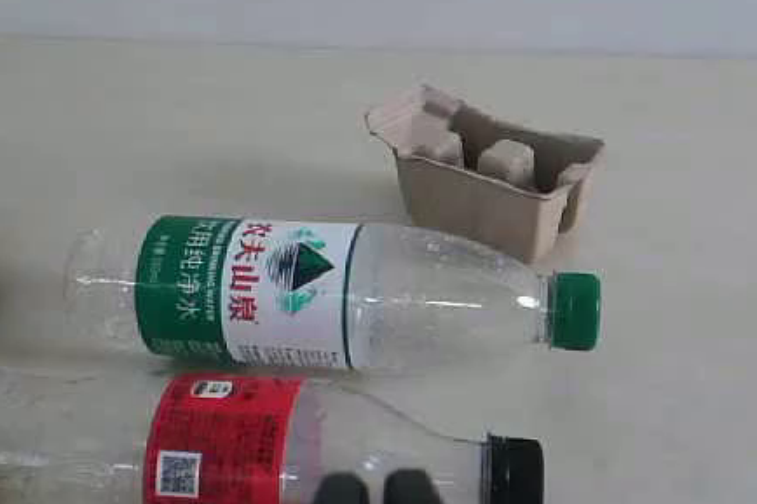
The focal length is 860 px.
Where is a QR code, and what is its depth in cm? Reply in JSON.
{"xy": [178, 475], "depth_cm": 28.0}
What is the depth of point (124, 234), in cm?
38.3
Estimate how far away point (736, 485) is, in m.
0.327
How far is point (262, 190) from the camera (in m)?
0.515
